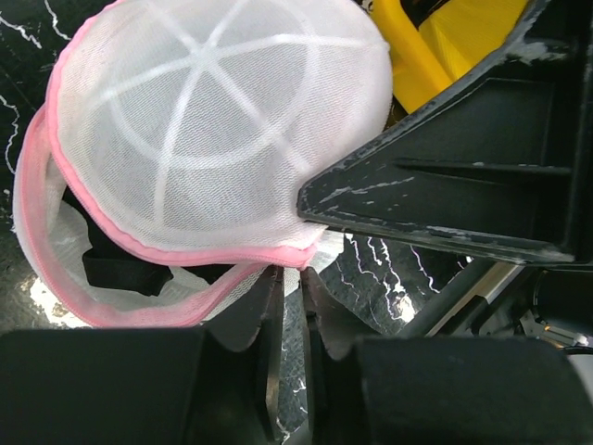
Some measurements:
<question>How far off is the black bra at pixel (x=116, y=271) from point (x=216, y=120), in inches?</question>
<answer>That's roughly 3.6 inches.</answer>
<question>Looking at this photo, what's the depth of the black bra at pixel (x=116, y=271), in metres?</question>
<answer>Estimated at 0.166 metres.</answer>
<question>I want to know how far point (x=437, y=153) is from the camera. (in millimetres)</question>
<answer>Somewhere near 114 millimetres.</answer>
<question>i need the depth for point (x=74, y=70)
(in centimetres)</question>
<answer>Roughly 13.8 centimetres from the viewpoint.</answer>
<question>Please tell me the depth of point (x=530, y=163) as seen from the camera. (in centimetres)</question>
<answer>Maybe 10.9 centimetres.</answer>
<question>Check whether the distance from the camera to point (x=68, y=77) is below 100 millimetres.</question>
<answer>No</answer>
